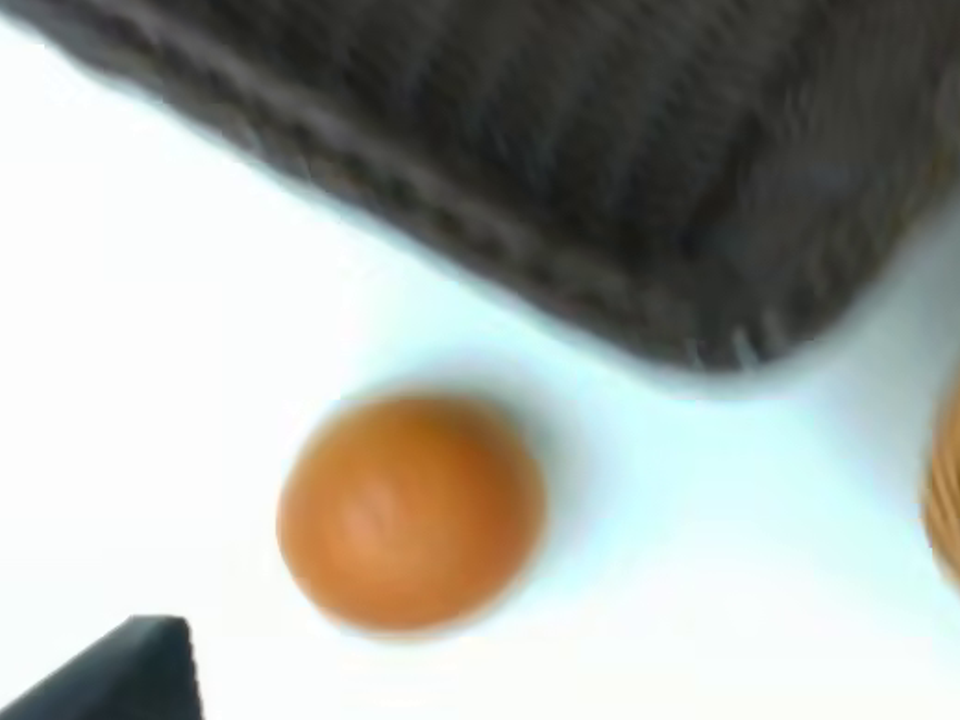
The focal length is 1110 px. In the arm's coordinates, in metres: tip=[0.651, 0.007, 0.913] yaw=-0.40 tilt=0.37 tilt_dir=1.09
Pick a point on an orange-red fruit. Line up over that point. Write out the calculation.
Orange-red fruit: at (411, 517)
Where the gripper would land: (569, 473)
Offset right in the image ~ -0.039 m
Offset up in the image ~ -0.003 m
Image right, in the arm's axes = (cos(yaw), sin(yaw)) = (cos(-0.40), sin(-0.40)) = (0.921, -0.389)
Image up, in the arm's axes = (-sin(yaw), cos(yaw)) = (0.389, 0.921)
Move = offset right * image right + offset up * image up = -0.039 * (0.921, -0.389) + (-0.003) * (0.389, 0.921) = (-0.037, 0.012) m
Goal = tip + move = (0.651, 0.007) + (-0.037, 0.012) = (0.614, 0.019) m
Length of the move = sqrt((-0.037)**2 + 0.012**2) = 0.039 m
Lined up before moving (within 0.02 m)? 0.039 >= 0.02, so no
